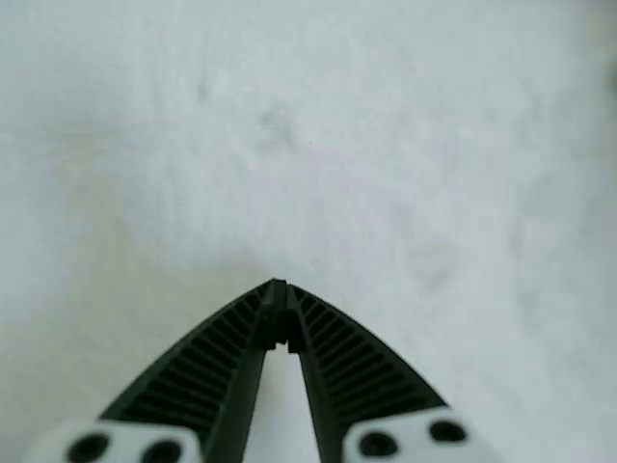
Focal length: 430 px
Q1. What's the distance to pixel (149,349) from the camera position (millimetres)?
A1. 159 millimetres from the camera.

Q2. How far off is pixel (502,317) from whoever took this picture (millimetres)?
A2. 143 millimetres, roughly.

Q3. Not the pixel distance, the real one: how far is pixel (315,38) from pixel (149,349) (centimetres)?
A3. Around 13.6 centimetres, point to point.

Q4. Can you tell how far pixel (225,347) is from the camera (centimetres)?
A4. About 10.4 centimetres from the camera.

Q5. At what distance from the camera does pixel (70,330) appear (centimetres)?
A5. That's 16.5 centimetres.

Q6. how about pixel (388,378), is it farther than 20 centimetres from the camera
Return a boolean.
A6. false

